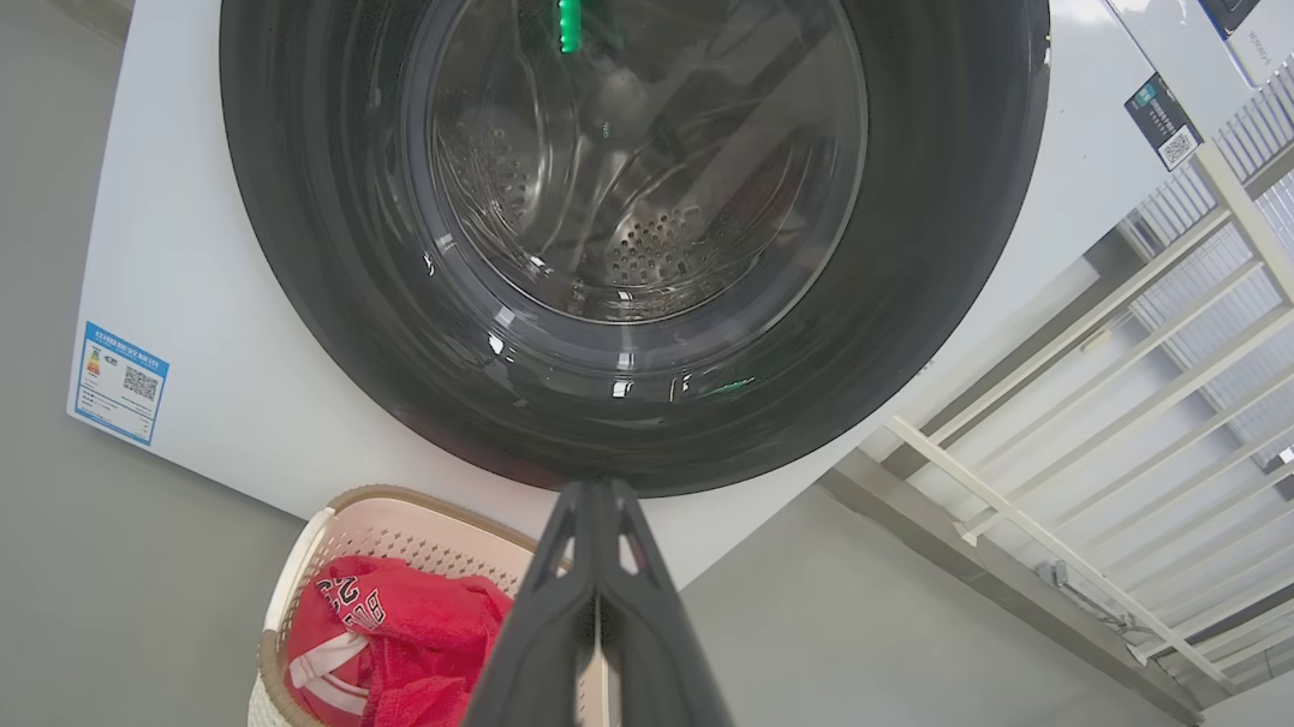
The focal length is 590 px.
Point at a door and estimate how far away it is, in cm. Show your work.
Location: (331, 224)
Edge pixels: (258, 239), (1006, 239)
Size in the image = 1006 - 258 = 748 px
Actual size ~ 48.2 cm
Distance from the camera = focal length * actual size / size in the image = 590 * 48.2 / 748 = 38.0 cm
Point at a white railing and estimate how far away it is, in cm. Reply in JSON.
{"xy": [1148, 379], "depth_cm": 154.3}
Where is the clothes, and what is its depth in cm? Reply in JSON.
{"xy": [389, 642], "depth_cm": 47.9}
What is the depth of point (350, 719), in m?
0.46
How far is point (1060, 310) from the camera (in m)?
1.51
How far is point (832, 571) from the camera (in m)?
1.31
